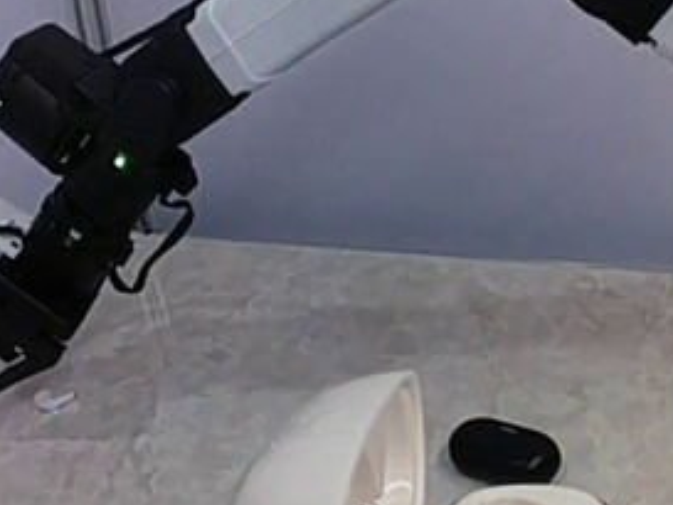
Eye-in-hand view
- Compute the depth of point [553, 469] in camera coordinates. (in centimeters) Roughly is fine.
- 47 cm
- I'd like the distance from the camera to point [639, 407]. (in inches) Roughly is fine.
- 20 in
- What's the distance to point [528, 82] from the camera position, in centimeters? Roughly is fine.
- 72 cm
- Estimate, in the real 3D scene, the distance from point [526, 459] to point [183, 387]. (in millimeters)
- 267 mm
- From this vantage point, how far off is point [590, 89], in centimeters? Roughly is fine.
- 70 cm
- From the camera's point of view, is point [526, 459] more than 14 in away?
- yes
